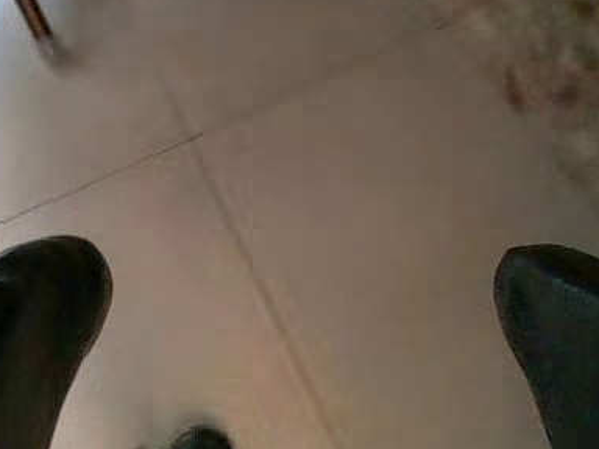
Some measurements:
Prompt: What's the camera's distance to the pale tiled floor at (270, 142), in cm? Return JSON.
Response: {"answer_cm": 69.7}

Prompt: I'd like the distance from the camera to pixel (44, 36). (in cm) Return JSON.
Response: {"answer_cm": 66.1}

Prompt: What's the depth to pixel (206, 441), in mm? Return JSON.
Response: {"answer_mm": 631}

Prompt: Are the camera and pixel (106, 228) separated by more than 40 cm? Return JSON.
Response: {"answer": true}

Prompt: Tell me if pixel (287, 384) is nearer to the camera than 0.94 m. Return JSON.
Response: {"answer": true}

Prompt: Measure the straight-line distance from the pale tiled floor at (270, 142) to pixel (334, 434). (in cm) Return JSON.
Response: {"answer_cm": 31.4}

